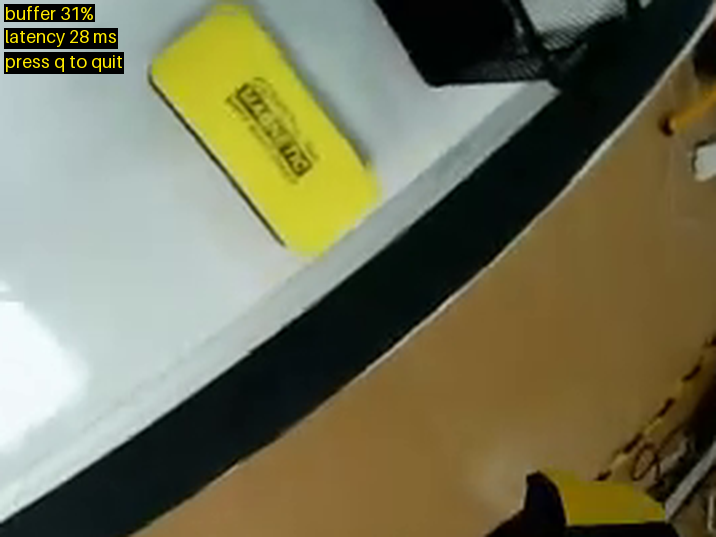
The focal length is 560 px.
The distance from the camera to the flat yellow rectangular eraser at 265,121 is 22.8 cm.
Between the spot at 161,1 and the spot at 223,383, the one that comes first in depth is the spot at 161,1.
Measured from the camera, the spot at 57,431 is 24.4 cm away.
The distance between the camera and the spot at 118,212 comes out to 23.4 cm.
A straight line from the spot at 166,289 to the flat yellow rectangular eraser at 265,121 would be 9.1 cm long.
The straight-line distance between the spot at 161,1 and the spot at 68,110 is 6.6 cm.
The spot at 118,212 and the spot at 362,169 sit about 11.1 cm from each other.
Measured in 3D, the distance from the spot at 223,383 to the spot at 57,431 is 8.9 cm.
